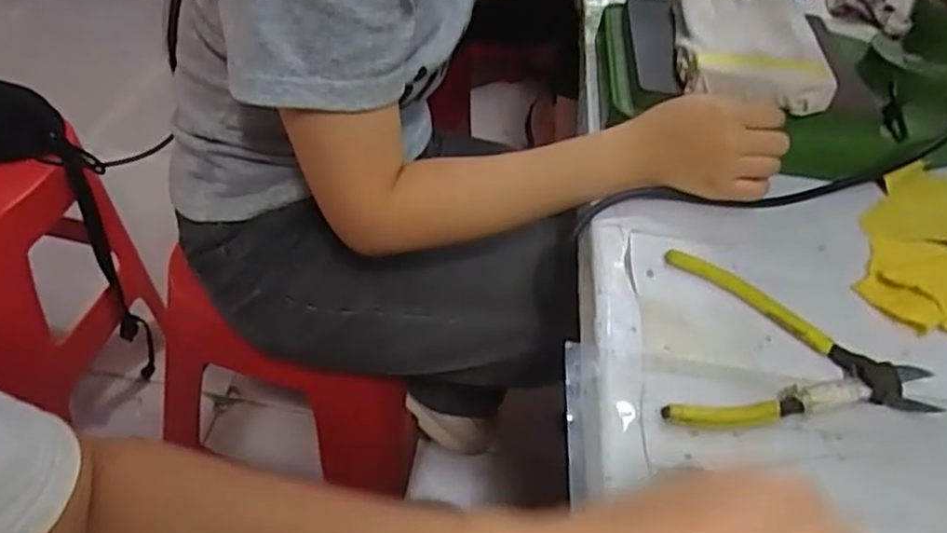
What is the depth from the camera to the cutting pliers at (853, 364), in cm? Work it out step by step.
Opposite edges: (667, 404), (944, 411)
Actual size parallel to the image plane ≈ 15.5 cm
Size in the image = √((944 - 667)² + (411 - 404)²) = 277 px
Focal length ≈ 710 px
Depth = focal length × actual size / size in the image = 710 × 15.5 / 277 = 39.7 cm
